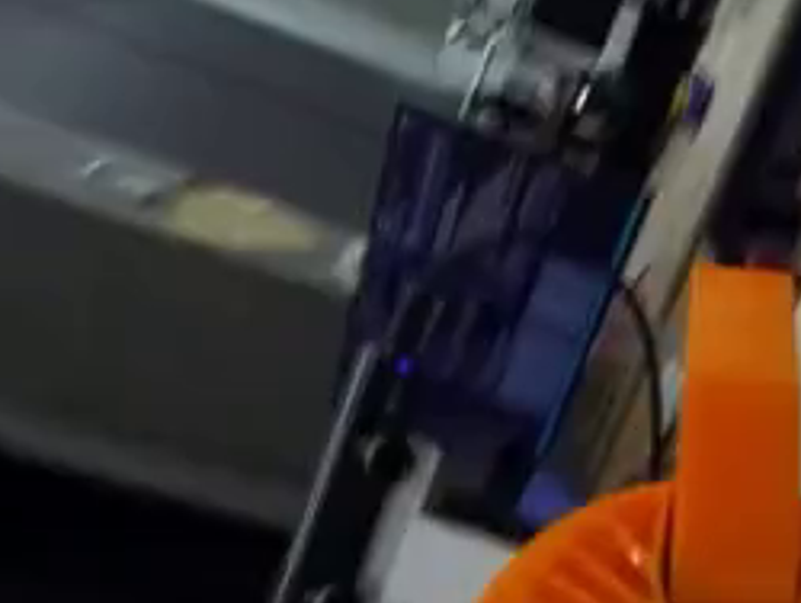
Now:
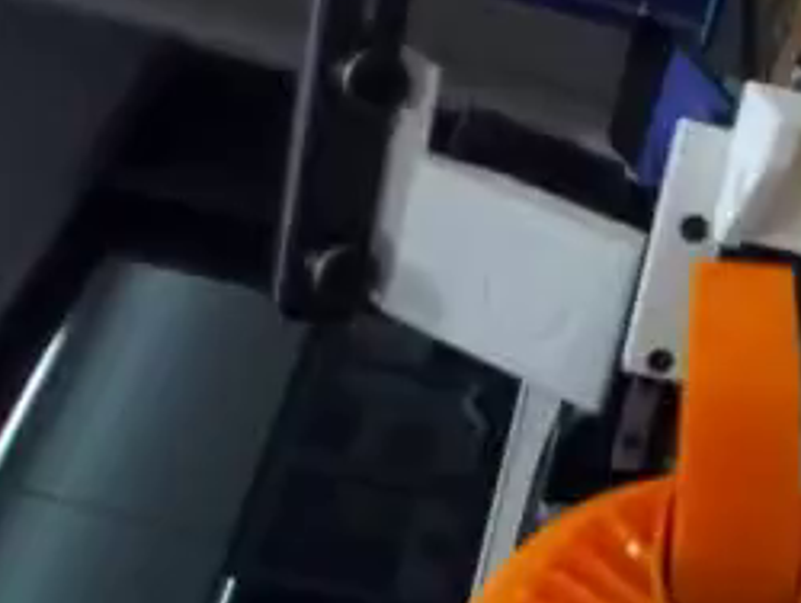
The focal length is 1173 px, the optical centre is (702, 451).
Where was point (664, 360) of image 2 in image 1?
out of view
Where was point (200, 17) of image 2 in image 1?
[12, 422]
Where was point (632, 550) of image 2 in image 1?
on the gripper
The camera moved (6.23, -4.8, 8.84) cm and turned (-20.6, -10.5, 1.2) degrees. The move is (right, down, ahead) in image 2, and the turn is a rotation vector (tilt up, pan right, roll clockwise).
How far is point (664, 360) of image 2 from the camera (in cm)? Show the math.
Same point in image 1: out of view, so can't triangulate
Estimated depth ≈ 34.4 cm
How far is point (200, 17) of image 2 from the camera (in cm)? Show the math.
Same point in image 1: (12, 422)
Lens distortion: small
Without the rotation = (12, 422) rotated by (20.6, 10.5, -1.2) degrees = (235, 11)
Disparity in x = 235 − 200 = 35 px
Pixels from centre = 235 − 702 = -467 px
Depth = (focal length × move right − pixels from centre × move ahead) ÷ disparity = (1173 × 6.23 − (-467) × 8.84) ÷ 35 = (7307.79 − (-4128.28)) ÷ 35 = 11436.07 ÷ 35 = 326.7 cm
